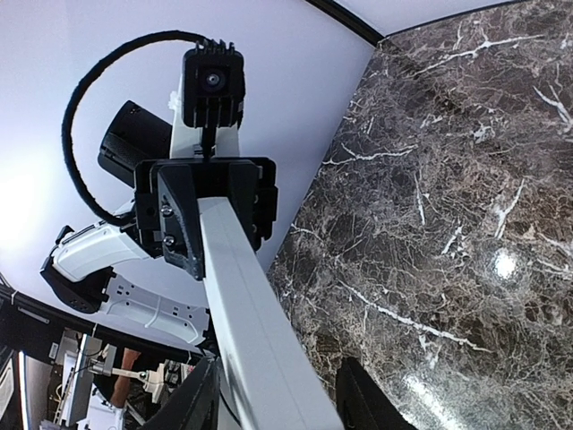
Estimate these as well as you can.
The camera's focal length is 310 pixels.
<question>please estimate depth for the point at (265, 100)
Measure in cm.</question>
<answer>about 67.4 centimetres</answer>
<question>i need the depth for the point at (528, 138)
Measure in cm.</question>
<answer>about 25.5 centimetres</answer>
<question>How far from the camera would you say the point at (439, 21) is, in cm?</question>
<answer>about 46.5 centimetres</answer>
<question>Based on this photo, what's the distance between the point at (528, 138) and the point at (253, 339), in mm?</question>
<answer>about 355 millimetres</answer>
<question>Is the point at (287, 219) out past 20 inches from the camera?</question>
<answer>yes</answer>
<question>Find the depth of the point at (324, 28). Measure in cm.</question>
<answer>about 66.2 centimetres</answer>
